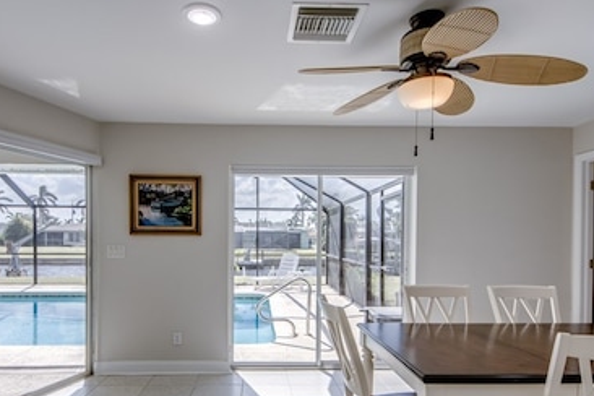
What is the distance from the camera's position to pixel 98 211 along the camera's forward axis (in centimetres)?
359

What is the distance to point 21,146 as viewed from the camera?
9.50 feet

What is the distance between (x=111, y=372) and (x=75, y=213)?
1.57m

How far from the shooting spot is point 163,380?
3.33m

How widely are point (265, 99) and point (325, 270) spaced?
5.98 ft

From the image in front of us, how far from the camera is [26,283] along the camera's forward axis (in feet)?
12.9

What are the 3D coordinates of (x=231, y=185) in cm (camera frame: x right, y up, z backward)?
(-67, 9, -383)

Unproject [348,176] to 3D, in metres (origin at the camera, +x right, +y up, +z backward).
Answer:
(0.49, 0.19, -4.03)

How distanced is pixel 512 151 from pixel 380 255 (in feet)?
5.26

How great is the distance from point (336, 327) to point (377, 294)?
8.40 feet

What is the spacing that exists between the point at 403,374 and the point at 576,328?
1.33 meters

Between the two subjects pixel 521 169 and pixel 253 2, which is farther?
pixel 521 169

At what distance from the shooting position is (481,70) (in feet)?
6.18

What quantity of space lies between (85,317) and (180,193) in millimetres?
1506

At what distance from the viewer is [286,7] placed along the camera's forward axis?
76.2 inches

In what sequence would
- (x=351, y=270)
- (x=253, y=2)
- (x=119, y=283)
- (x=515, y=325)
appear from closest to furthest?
(x=253, y=2), (x=515, y=325), (x=119, y=283), (x=351, y=270)

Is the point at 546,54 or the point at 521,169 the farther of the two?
the point at 521,169

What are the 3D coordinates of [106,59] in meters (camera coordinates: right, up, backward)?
(-1.19, 0.84, -2.43)

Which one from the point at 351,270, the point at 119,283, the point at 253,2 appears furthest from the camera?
the point at 351,270

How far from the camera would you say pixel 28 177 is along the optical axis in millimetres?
3558

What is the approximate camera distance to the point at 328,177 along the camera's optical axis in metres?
4.03

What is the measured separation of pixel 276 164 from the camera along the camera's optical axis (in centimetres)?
386
